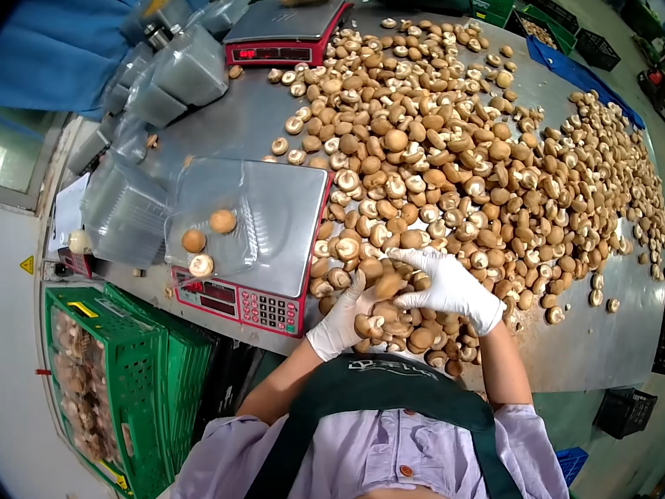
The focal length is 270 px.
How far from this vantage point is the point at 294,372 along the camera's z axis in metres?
0.367

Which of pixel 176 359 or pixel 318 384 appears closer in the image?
pixel 318 384

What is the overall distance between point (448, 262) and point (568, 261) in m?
0.390

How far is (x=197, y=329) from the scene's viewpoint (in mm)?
720

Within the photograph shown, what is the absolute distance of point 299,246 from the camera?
42.3cm

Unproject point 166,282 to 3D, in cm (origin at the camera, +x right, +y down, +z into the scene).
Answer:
(-40.7, 7.7, 56.0)

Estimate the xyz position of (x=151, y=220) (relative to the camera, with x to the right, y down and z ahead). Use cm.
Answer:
(-36.4, -6.1, 44.8)

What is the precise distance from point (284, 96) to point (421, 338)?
0.626m

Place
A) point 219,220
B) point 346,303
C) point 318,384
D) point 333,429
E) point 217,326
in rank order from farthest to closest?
point 217,326
point 219,220
point 346,303
point 318,384
point 333,429

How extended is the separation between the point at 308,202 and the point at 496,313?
1.075ft

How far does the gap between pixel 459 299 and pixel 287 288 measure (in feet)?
0.848

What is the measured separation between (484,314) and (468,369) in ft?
0.815

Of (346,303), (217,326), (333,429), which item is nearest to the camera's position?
(333,429)

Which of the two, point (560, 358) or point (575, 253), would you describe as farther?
point (575, 253)

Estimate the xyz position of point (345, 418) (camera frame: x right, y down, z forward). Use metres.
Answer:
(0.012, 0.163, 0.221)

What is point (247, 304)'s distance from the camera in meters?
0.473

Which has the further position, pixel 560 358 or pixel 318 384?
pixel 560 358

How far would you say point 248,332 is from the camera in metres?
0.522

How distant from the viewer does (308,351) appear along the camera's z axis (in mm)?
376

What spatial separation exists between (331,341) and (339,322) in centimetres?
3.2

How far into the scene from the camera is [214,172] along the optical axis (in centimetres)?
46.6

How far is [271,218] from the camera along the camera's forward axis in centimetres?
43.9

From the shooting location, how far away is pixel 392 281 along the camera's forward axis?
37.0 centimetres
